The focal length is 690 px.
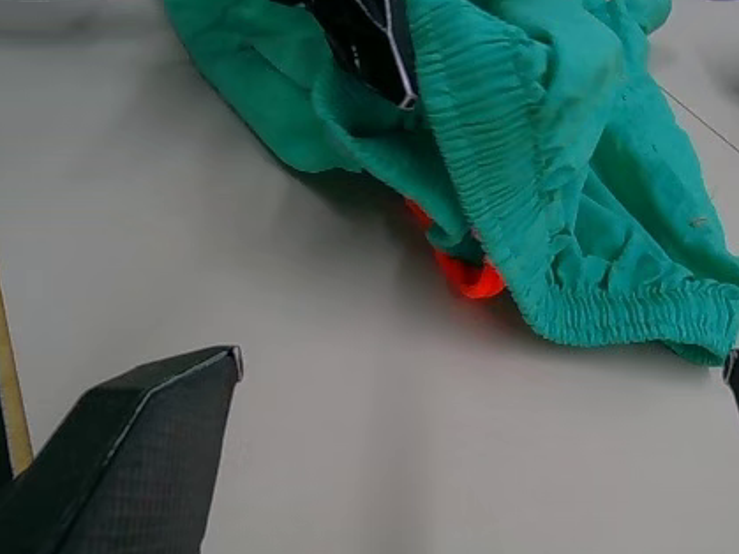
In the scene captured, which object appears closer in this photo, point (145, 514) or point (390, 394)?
point (145, 514)

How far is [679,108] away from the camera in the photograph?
428 mm

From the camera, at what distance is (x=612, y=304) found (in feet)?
0.78

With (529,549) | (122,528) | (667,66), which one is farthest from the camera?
(667,66)

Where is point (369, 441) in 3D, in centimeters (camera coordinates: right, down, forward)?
(0.0, 4.8, 20.3)

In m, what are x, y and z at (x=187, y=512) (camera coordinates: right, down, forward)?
(-0.021, 0.028, 0.083)

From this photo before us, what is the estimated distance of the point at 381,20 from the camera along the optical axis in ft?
0.67

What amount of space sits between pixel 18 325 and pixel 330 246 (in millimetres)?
104

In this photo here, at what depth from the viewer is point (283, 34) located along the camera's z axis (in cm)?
31.0

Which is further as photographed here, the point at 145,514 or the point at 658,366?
the point at 658,366

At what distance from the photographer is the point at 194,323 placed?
0.23m

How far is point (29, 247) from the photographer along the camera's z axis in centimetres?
24.0

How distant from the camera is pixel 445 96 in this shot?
194 mm

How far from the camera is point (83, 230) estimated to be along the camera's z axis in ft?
0.82

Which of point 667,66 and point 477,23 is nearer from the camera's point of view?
point 477,23

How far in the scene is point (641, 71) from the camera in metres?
0.36

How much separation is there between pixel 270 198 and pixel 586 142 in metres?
0.12

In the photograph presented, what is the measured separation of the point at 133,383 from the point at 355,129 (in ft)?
0.54

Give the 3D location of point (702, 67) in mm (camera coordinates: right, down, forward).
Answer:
(243, -153, 490)

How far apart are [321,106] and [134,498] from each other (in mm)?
174

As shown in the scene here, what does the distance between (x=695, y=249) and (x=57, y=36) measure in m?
0.29

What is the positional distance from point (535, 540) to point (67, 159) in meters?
0.22

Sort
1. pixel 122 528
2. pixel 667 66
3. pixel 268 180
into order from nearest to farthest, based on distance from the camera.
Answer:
pixel 122 528, pixel 268 180, pixel 667 66
